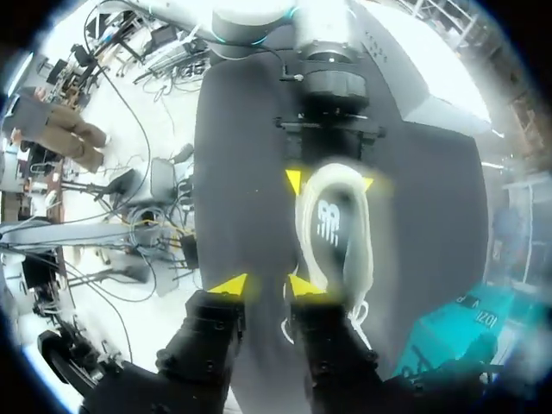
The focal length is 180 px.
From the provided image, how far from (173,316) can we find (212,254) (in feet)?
4.343

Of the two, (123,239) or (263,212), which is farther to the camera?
(123,239)

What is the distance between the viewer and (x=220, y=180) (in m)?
0.284

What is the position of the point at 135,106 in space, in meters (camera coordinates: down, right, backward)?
(-1.031, -1.351, -1.233)

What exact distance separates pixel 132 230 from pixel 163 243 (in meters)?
0.227

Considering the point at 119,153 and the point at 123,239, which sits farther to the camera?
the point at 119,153

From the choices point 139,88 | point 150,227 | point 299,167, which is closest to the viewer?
point 299,167

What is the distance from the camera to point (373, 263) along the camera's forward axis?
248 mm

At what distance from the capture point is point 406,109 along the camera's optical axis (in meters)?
0.225

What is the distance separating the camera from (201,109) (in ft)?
0.978

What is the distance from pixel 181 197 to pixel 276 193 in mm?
857

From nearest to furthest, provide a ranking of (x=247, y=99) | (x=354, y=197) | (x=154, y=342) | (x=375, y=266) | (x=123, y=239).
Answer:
1. (x=354, y=197)
2. (x=375, y=266)
3. (x=247, y=99)
4. (x=123, y=239)
5. (x=154, y=342)

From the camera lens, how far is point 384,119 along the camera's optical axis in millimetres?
254

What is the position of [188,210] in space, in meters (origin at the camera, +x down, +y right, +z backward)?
(0.010, -0.461, -0.955)

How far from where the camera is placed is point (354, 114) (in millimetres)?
182

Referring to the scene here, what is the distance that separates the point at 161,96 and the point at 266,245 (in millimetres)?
1709

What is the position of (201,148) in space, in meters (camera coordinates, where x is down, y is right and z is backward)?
(-0.106, -0.121, -0.293)

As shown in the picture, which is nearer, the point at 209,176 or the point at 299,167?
the point at 299,167

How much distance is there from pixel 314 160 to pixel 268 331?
295 millimetres

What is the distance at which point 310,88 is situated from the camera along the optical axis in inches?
5.51

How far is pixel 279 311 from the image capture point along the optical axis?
264mm

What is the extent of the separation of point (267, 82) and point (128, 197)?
97.4cm

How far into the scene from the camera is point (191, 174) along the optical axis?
0.942 metres
